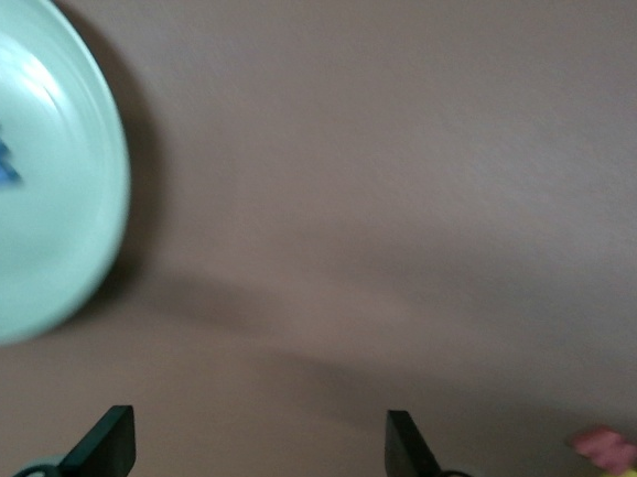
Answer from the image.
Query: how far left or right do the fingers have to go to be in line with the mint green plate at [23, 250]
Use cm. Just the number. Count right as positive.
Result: -14.3
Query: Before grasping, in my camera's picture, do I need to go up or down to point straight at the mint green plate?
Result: up
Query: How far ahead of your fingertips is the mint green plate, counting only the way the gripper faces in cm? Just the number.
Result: 8.8
